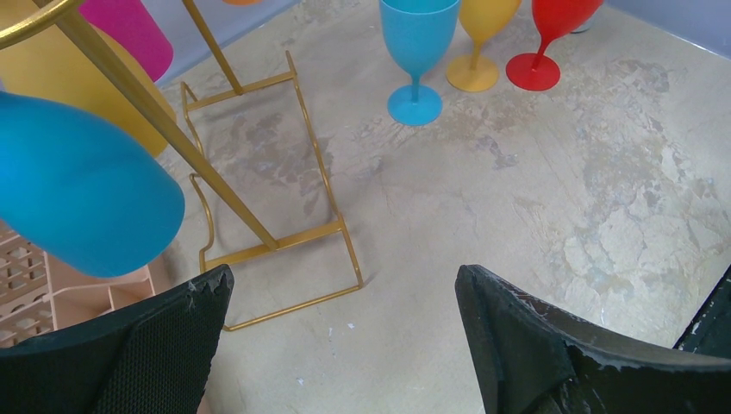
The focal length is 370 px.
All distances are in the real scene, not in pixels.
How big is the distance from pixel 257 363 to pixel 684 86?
0.64 m

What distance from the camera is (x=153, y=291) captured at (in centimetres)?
36.8

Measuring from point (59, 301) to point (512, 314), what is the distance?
0.39 meters

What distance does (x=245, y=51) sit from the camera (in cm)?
58.7

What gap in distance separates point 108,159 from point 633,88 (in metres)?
0.60

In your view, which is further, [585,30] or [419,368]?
[585,30]

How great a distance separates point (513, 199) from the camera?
43.4 centimetres

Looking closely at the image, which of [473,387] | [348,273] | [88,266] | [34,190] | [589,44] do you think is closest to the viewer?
[34,190]

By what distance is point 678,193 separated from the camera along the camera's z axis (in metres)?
0.42

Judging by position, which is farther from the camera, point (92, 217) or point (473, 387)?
point (473, 387)

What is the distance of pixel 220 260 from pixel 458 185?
280 mm

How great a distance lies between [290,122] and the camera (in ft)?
1.68

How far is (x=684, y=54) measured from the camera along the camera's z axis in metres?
0.52

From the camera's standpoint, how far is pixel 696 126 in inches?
18.27

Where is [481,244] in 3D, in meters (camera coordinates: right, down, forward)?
(0.123, 0.038, 0.411)

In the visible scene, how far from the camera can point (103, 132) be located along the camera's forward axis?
19.5cm

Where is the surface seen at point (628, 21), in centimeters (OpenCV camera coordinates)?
(39.6, -29.1, 56.2)

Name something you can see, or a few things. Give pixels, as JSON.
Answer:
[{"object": "standing red glass", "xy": [556, 17]}, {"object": "wine glass rack", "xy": [172, 138]}]
